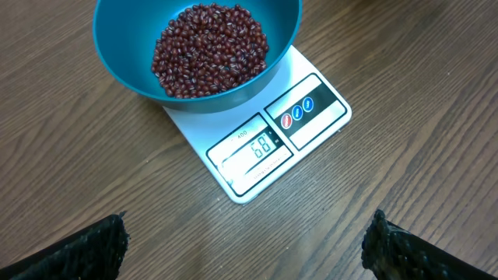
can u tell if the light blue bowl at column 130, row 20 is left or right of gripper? left
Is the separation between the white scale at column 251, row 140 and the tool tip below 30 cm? yes
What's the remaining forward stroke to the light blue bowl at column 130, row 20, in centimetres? 19 cm
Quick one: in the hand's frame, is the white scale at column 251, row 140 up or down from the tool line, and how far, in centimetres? down by 4 cm
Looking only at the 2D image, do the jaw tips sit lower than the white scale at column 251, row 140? yes
